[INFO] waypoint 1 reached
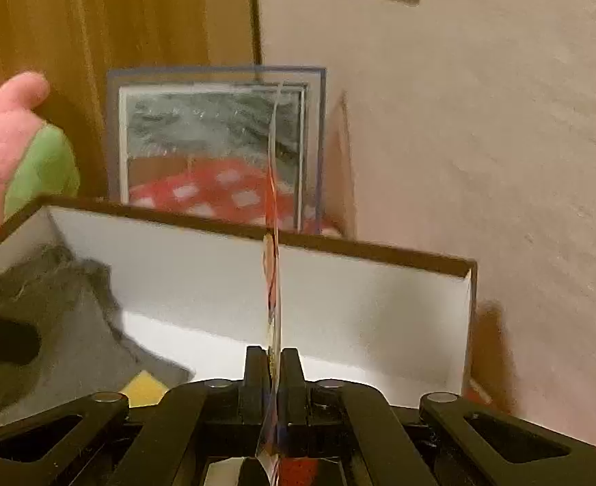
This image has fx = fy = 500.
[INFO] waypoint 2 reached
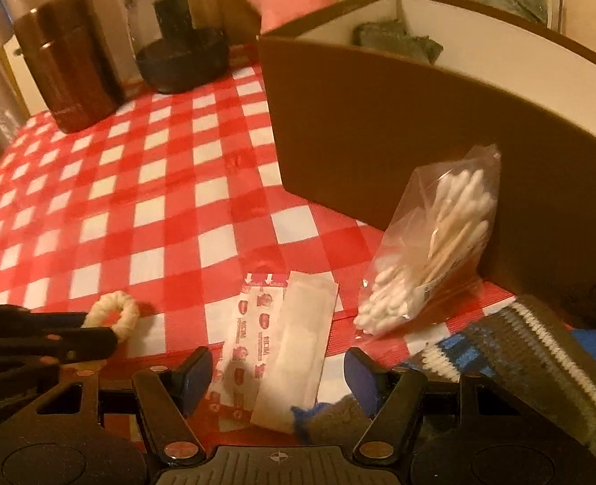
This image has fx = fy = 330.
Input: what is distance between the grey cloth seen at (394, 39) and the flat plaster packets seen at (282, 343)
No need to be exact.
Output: 0.27 meters.
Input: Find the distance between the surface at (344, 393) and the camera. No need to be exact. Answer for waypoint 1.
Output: 0.09 meters.
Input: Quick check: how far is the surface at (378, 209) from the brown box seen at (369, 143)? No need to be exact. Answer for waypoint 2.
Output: 0.05 meters.
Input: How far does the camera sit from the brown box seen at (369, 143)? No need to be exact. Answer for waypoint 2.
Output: 0.17 meters.
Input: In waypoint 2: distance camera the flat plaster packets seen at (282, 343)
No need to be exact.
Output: 0.17 meters.
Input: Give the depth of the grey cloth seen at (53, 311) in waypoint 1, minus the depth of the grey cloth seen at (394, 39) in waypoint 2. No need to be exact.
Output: 0.12 meters.
